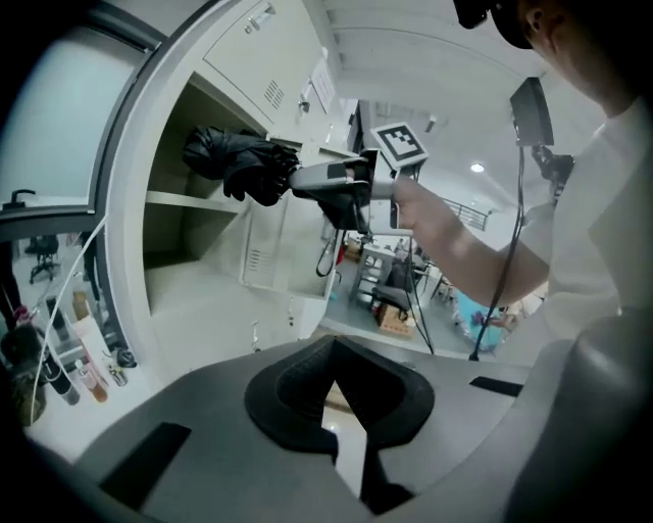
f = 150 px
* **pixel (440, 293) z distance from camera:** 279.2 cm
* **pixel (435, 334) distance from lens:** 157.2 cm
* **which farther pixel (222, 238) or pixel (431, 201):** pixel (222, 238)
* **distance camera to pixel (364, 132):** 374.7 cm
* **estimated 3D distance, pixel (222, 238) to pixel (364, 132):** 520.7 cm
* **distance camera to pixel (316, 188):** 19.5 cm
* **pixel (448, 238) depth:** 20.2 cm
